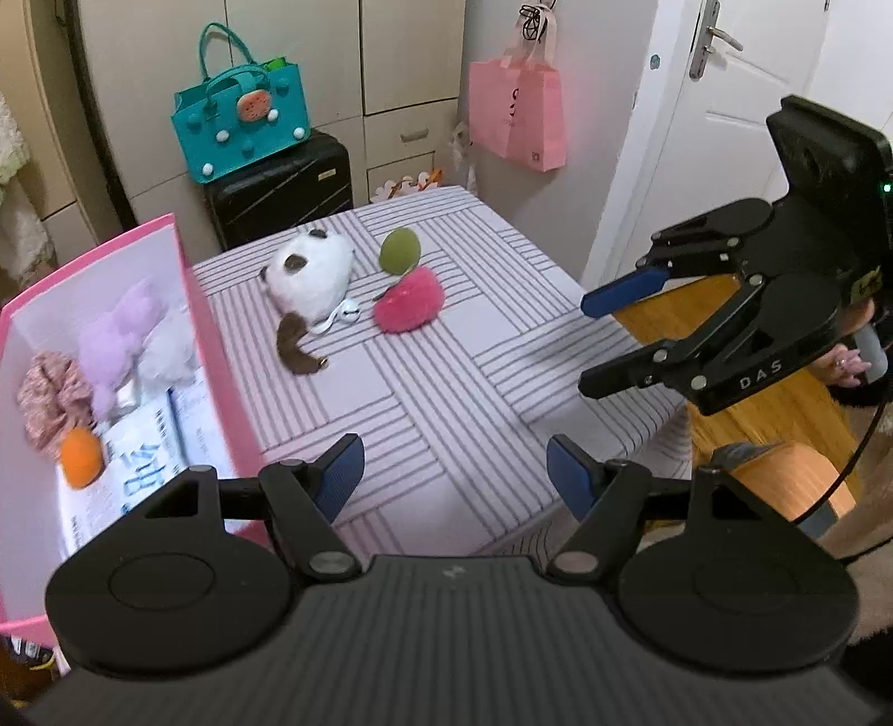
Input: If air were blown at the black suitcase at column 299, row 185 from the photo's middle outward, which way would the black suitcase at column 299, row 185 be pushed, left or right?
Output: left
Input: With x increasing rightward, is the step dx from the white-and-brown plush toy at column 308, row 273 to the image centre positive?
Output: yes
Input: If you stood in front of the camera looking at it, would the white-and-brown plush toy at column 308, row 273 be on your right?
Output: yes
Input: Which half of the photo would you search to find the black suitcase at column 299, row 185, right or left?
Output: left
